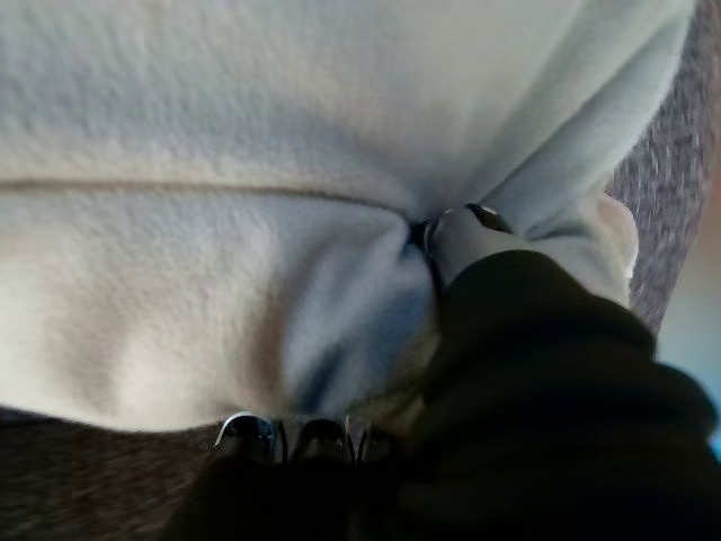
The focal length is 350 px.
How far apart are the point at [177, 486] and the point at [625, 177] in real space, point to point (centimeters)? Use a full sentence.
The straight-line distance between the point at [177, 486] and the point at [625, 177] is 47.0 cm.
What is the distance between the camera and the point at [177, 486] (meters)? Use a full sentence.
The point at [177, 486] lies at roughly 0.298 m from the camera.
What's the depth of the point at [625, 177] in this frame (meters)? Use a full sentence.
The estimated depth of the point at [625, 177] from the camera is 0.301 m.
